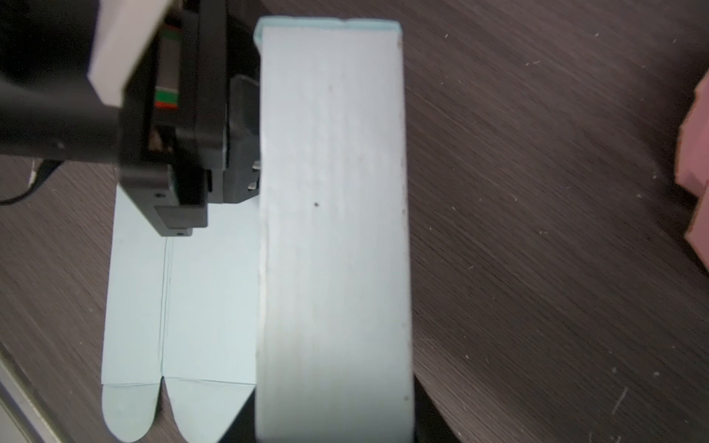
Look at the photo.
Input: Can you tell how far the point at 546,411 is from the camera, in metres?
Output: 0.146 m
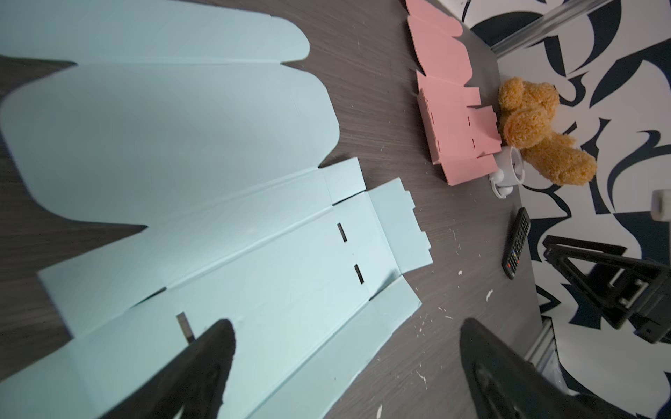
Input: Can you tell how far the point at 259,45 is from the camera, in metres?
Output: 0.219 m
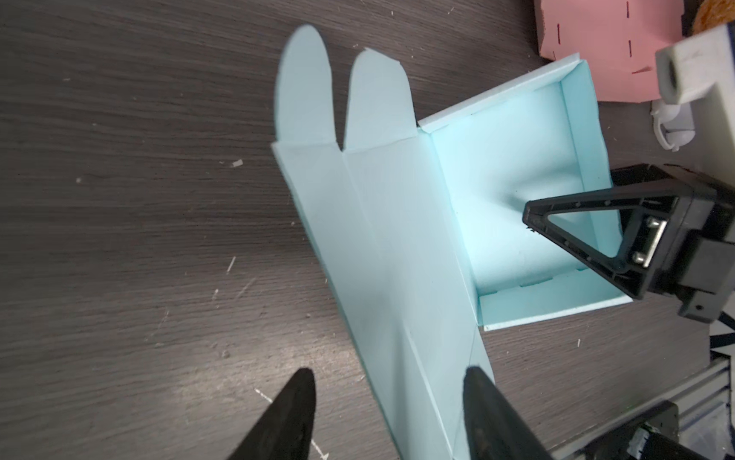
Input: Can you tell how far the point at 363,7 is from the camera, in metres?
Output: 0.205 m
